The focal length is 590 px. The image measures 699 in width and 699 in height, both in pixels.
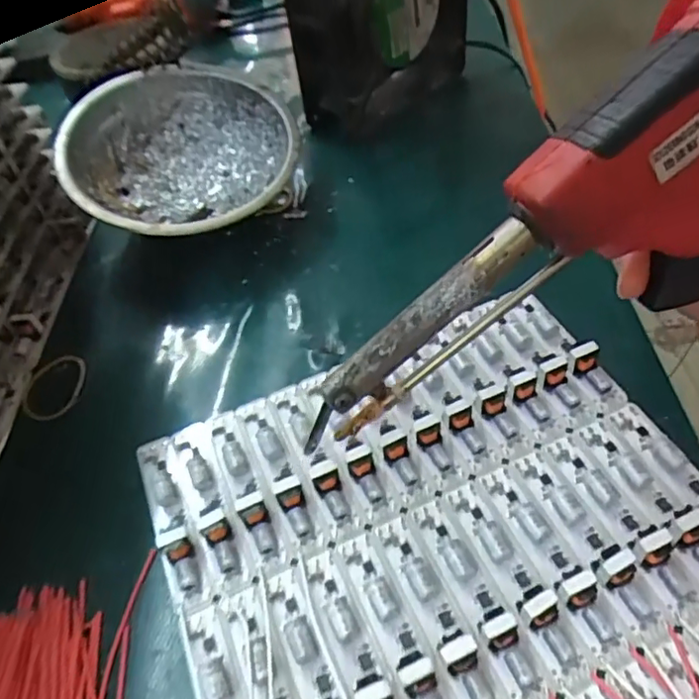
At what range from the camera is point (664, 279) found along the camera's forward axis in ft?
0.655

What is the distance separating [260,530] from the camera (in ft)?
0.727

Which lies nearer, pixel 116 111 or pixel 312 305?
pixel 312 305

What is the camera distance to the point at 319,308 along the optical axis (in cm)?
30.2

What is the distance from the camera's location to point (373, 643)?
199 millimetres

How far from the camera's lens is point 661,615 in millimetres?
194

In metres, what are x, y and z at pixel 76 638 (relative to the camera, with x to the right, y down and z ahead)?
(-0.095, 0.101, 0.207)

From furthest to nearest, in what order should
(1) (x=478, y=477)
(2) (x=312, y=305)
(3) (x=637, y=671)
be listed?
(2) (x=312, y=305)
(1) (x=478, y=477)
(3) (x=637, y=671)

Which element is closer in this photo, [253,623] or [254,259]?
[253,623]

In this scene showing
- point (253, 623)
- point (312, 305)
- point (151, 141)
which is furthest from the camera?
point (151, 141)

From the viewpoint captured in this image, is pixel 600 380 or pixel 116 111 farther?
pixel 116 111

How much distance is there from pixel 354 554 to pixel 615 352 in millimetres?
144

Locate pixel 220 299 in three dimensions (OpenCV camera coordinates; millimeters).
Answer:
(-68, -26, 314)

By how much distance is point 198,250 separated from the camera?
0.324 metres

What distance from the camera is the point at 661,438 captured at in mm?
231

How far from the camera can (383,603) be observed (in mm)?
199

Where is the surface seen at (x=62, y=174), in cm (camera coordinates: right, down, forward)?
(-15.7, -9.6, 32.5)

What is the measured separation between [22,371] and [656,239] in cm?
28.3

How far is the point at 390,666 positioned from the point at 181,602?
77 millimetres

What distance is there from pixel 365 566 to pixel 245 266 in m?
0.178

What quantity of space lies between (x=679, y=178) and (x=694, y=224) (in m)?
0.018

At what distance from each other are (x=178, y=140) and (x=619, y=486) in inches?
12.50

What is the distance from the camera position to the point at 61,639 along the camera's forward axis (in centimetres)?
20.6
